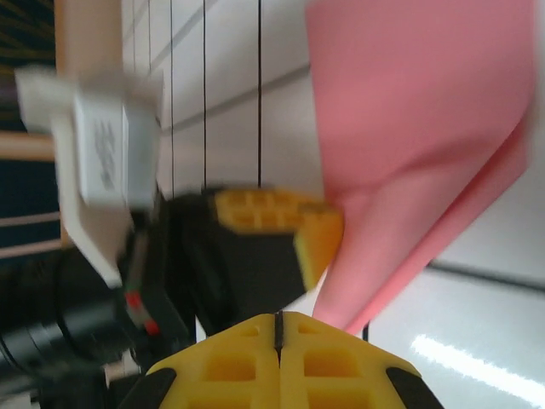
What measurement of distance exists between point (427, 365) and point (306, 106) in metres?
0.145

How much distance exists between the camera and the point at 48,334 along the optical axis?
0.459 ft

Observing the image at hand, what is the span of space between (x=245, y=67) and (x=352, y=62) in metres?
0.112

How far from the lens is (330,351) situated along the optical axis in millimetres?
70

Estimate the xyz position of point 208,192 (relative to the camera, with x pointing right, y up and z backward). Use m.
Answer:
(-0.032, 0.008, -0.170)

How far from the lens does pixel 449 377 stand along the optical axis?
0.429 feet

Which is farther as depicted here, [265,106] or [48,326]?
[265,106]

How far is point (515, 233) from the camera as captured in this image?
0.110m

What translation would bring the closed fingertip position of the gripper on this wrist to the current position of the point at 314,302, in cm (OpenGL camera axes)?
(2.3, -2.1, -10.6)

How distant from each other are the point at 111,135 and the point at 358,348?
0.094 meters

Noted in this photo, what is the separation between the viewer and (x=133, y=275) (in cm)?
12.2

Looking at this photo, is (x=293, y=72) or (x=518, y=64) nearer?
(x=518, y=64)

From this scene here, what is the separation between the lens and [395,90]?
0.147m

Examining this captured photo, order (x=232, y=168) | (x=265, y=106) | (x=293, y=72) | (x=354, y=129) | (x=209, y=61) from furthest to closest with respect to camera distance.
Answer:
(x=209, y=61), (x=232, y=168), (x=265, y=106), (x=293, y=72), (x=354, y=129)

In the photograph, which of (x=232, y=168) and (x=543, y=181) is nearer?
(x=543, y=181)

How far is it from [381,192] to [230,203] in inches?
2.80

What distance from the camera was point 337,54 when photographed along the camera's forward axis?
17.5cm

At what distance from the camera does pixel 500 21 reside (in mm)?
112

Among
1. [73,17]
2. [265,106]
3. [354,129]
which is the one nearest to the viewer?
[354,129]

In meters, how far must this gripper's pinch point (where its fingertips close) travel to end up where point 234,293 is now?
0.059

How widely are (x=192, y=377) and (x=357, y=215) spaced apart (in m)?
0.122

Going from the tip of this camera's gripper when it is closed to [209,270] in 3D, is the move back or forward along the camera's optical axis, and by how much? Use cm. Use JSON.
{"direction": "forward", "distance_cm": 5.2}

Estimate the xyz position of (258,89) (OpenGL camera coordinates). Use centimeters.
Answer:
(-1.0, 8.5, -24.1)

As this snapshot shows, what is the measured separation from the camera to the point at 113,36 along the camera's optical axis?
0.672 metres

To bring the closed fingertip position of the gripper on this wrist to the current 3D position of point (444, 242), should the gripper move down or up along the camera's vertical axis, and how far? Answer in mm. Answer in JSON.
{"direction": "up", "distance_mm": 21}

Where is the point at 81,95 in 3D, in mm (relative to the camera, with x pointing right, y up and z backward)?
(-57, 33, -99)

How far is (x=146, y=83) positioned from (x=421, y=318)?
140 millimetres
